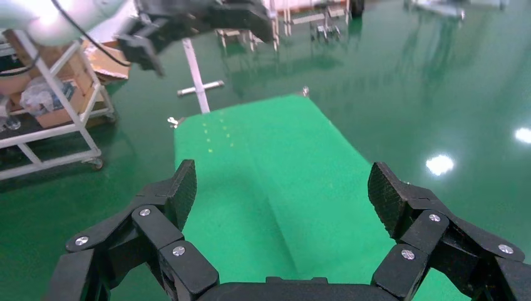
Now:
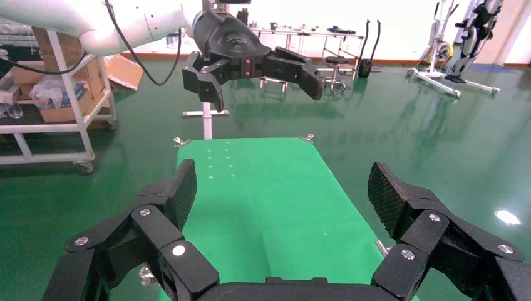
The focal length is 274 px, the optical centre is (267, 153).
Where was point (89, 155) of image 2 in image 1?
[96, 152]
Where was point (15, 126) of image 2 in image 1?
[17, 137]
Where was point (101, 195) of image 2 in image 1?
[116, 188]
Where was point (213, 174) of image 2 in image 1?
[212, 147]
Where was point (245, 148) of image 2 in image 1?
[241, 115]
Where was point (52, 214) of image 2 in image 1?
[75, 214]
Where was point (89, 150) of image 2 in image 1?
[93, 146]
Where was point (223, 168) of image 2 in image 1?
[221, 139]
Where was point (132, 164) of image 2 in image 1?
[139, 153]
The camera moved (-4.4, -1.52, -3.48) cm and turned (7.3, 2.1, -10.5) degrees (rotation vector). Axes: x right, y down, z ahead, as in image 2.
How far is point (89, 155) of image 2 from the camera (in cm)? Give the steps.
In image 1: (96, 152)
Lens distortion: small
With the camera's turn undone = (96, 152) rotated by (-7.3, -2.1, 10.5) degrees = (82, 154)
Shift in x = 82 − 89 = -7 px, too small to triangulate
Estimated depth ≈ 225.5 cm
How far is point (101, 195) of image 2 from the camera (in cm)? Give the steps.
In image 1: (116, 188)
Lens distortion: small
With the camera's turn undone = (116, 188) rotated by (-7.3, -2.1, 10.5) degrees = (92, 195)
Shift in x = 92 − 101 = -9 px, too small to triangulate
Estimated depth ≈ 213.3 cm
